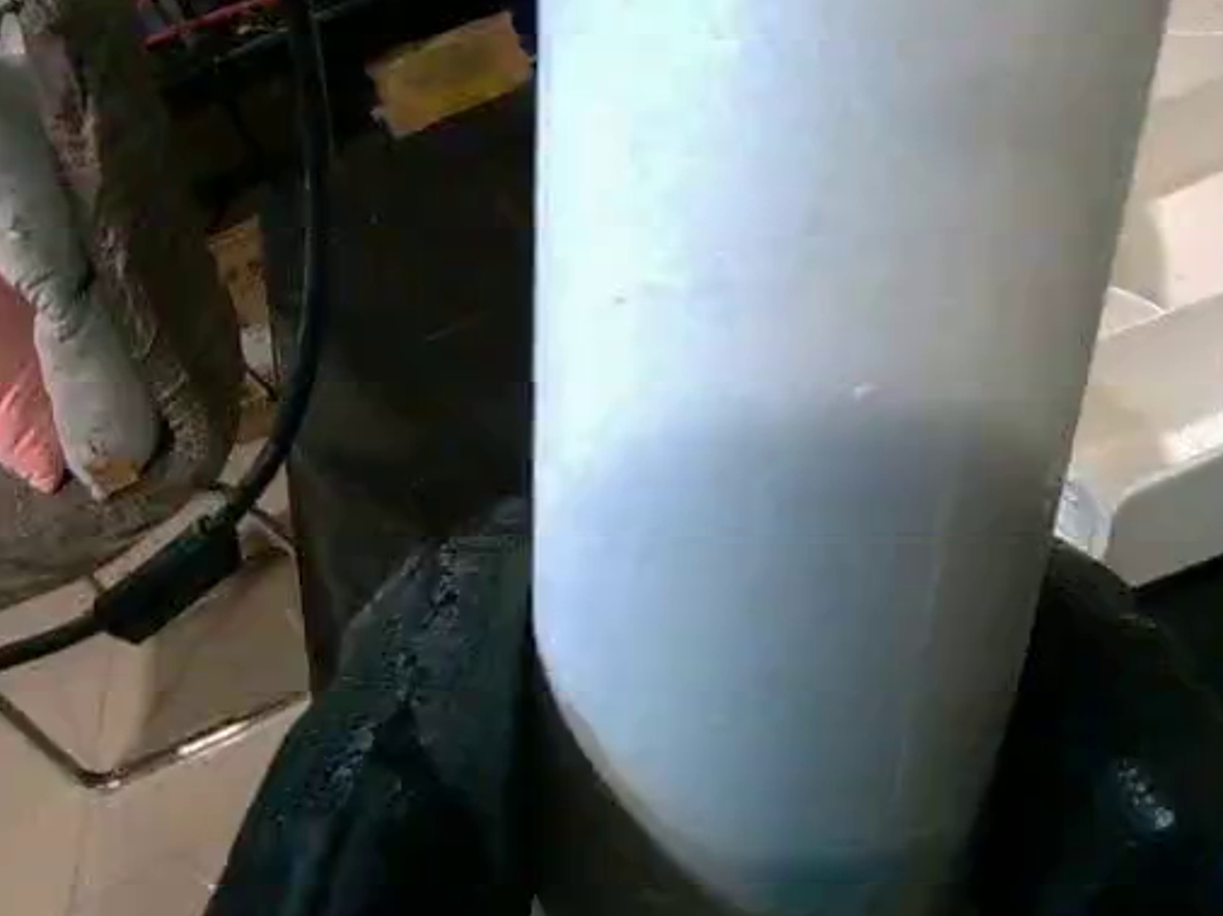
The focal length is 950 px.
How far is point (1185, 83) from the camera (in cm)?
33.6
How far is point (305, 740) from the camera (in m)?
0.066
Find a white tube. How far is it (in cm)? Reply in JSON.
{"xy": [847, 107], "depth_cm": 5.2}
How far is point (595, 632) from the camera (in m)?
0.068
